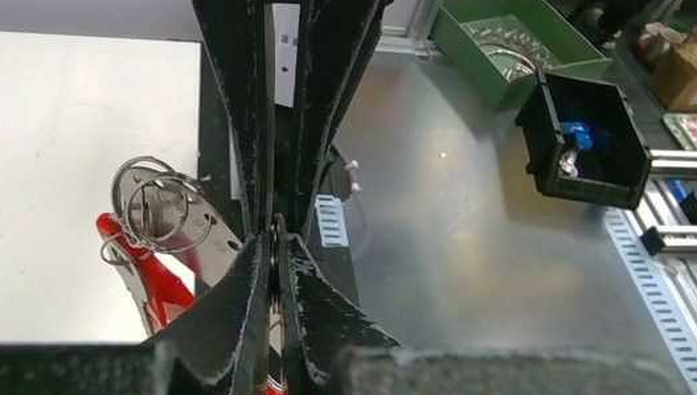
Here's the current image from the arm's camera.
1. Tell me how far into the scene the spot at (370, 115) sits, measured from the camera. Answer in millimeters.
770mm
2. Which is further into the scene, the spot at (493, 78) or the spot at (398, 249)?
The spot at (493, 78)
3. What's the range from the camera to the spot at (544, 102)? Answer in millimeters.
746mm
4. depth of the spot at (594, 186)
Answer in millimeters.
718mm
